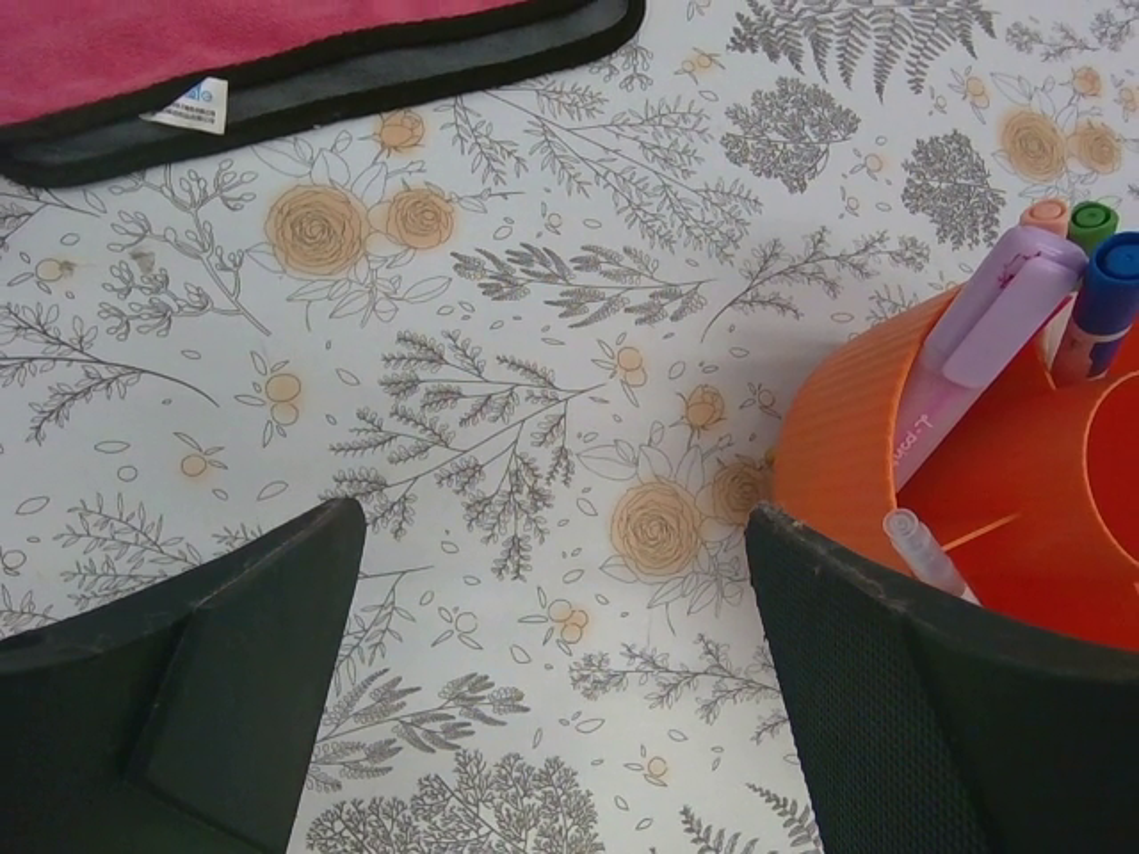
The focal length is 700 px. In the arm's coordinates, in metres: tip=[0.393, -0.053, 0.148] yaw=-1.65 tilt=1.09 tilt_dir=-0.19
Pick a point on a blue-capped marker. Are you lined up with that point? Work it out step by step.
Blue-capped marker: pixel (1106, 310)
Going straight down, the gripper lands at: (479, 544)
Offset right in the image ≈ 0.150 m
Offset up in the image ≈ 0.059 m
Image right, in the arm's axes = (cos(yaw), sin(yaw)) = (cos(-1.65), sin(-1.65)) = (-0.079, -0.997)
Image up, in the arm's axes = (-sin(yaw), cos(yaw)) = (0.997, -0.079)
Move = offset right × image right + offset up × image up = 0.150 × (-0.079, -0.997) + 0.059 × (0.997, -0.079) = (0.047, -0.154) m
New position = tip + move = (0.393, -0.053) + (0.047, -0.154) = (0.440, -0.207) m
Length of the move = √(0.047² + (-0.154)²) = 0.161 m
Lined up (within 0.02 m)? 0.161 ≥ 0.02, so no
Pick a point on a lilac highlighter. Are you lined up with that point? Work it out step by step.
Lilac highlighter: pixel (1034, 267)
Going straight down, the gripper lands at: (479, 544)
Offset right in the image ≈ 0.129 m
Offset up in the image ≈ 0.069 m
Image right, in the arm's axes = (cos(yaw), sin(yaw)) = (cos(-1.65), sin(-1.65)) = (-0.079, -0.997)
Image up, in the arm's axes = (-sin(yaw), cos(yaw)) = (0.997, -0.079)
Move = offset right × image right + offset up × image up = 0.129 × (-0.079, -0.997) + 0.069 × (0.997, -0.079) = (0.059, -0.134) m
New position = tip + move = (0.393, -0.053) + (0.059, -0.134) = (0.452, -0.187) m
Length of the move = √(0.059² + (-0.134)²) = 0.146 m
Lined up (within 0.02 m)? 0.146 ≥ 0.02, so no
